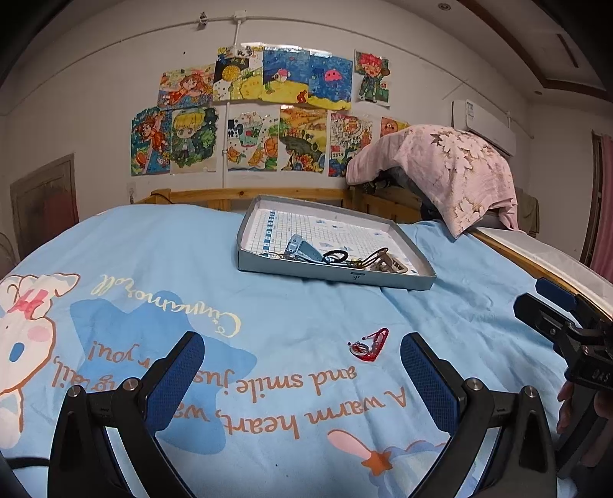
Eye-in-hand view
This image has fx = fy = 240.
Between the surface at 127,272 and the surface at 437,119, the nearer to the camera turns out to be the surface at 127,272.
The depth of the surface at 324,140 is 113.7 centimetres.
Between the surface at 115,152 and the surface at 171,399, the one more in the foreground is the surface at 171,399.
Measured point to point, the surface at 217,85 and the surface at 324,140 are 65.4 centimetres apart.
